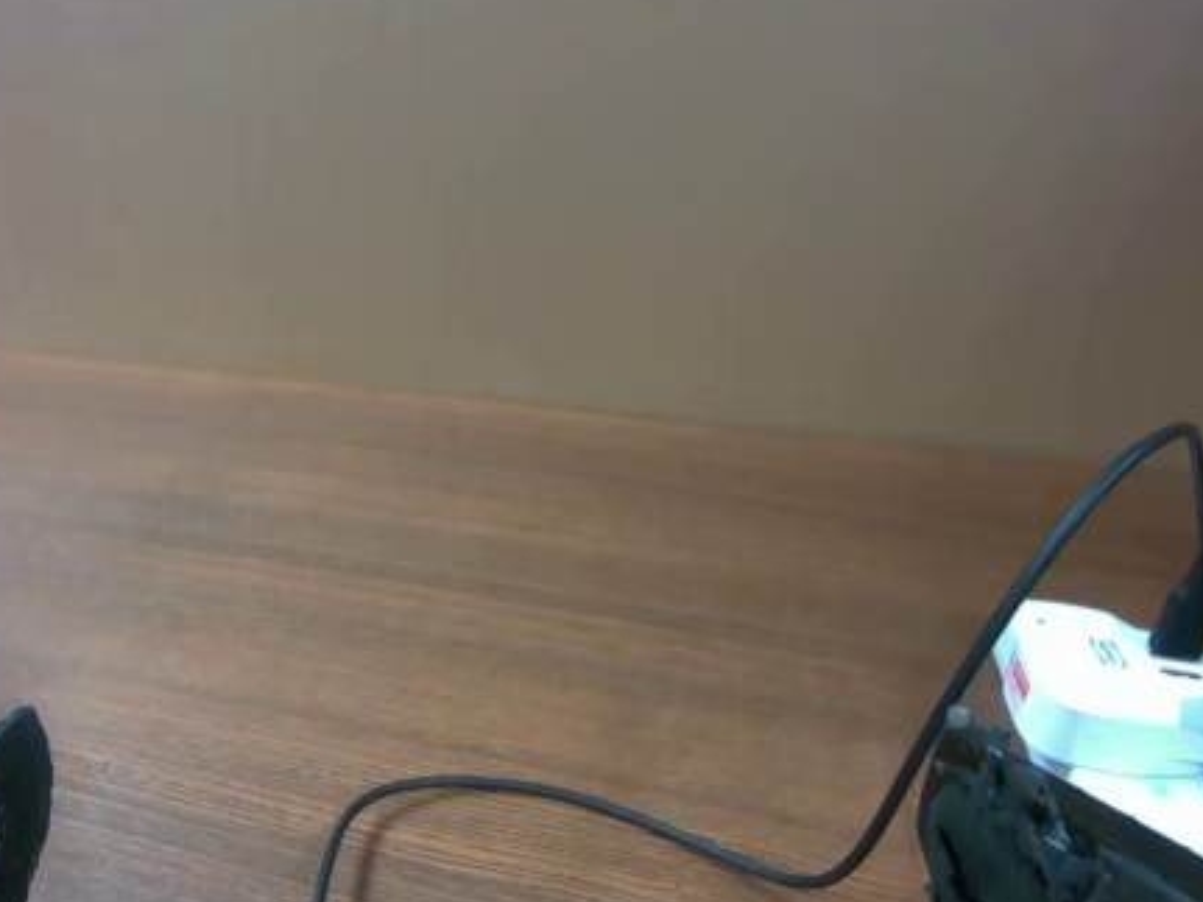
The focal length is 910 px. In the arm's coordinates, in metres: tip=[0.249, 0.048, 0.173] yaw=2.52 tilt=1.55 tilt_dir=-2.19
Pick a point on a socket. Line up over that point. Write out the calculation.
Socket: at (1126, 696)
Going straight down, the gripper lands: below the picture
Error right in the picture ≈ 0.209 m
Error up in the picture ≈ 0.162 m
Picture right, in the arm's axes = (cos(yaw), sin(yaw)) = (cos(2.52), sin(2.52)) = (-0.813, 0.582)
Picture up, in the arm's axes = (-sin(yaw), cos(yaw)) = (-0.582, -0.813)
Move = error right × picture right + error up × picture up = 0.209 × (-0.813, 0.582) + 0.162 × (-0.582, -0.813) = (-0.264, -0.010) m
New position = tip + move = (0.249, 0.048) + (-0.264, -0.010) = (-0.015, 0.038) m
Length of the move = √((-0.264)² + (-0.010)²) = 0.264 m
Already lined up (within 0.02 m)? 0.264 ≥ 0.02, so no
